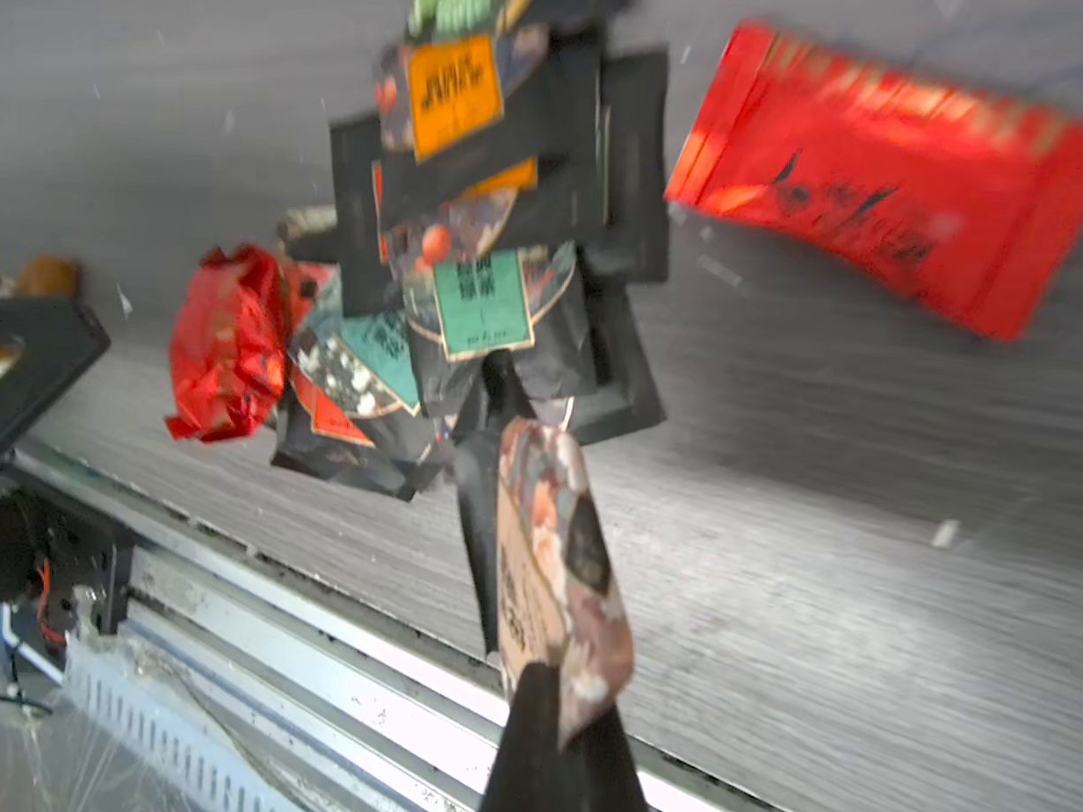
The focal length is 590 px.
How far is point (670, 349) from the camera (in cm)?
20.8
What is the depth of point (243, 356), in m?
0.248
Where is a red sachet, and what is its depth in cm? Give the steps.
Position in the image: (936, 181)
Opposite edges: (713, 84), (1075, 240)
Size in pixels = sqrt((1075 - 713)^2 + (240 - 84)^2) = 394 px
True size ≈ 10.4 cm
Distance = focal length * true size / size in pixels = 590 * 10.4 / 394 = 15.6 cm
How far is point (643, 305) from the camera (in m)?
0.212
